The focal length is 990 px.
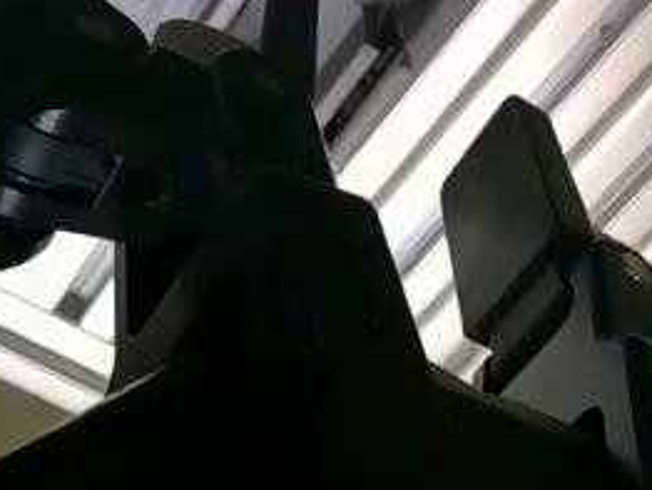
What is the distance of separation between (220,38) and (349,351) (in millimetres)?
60

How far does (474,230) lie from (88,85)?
6.9cm

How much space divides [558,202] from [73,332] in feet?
0.791

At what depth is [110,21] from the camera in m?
0.107

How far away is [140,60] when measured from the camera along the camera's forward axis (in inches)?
4.15

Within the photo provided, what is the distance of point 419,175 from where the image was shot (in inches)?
11.84

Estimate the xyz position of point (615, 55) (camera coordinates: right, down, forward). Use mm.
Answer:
(84, -54, 276)

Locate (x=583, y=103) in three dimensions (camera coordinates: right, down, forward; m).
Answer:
(0.076, -0.042, 0.285)

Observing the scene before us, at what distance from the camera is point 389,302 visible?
8.6cm

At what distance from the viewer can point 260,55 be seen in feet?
0.389

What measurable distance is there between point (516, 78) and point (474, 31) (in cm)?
2.0

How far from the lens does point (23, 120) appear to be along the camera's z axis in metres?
0.092

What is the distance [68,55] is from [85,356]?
25.8cm

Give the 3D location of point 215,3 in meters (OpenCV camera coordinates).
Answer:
(-0.029, -0.064, 0.257)

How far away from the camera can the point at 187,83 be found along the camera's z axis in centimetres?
10.8

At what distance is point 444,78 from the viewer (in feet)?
0.923

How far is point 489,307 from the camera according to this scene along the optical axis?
134mm
